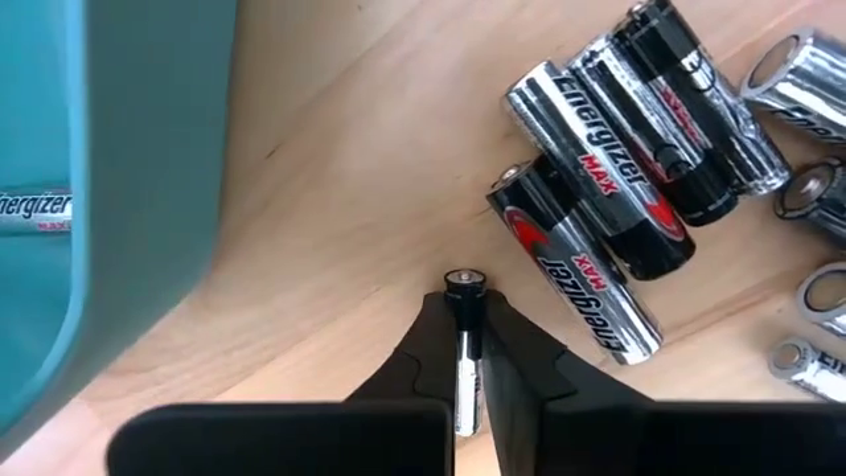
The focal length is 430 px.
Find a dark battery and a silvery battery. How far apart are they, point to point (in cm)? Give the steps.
Dark battery: at (682, 165), depth ~ 7.9 cm
Silvery battery: at (803, 365), depth ~ 8.8 cm
Offset in the image plane ~ 5.0 cm
Depth offset = 8.8 - 7.9 = 0.9 cm
Straight-line distance = sqrt(offset in the image plane**2 + depth offset**2) = sqrt(5.0**2 + 0.9**2) = 5.1 cm
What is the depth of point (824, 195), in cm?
7.6
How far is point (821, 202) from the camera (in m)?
0.077
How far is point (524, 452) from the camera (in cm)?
6.7
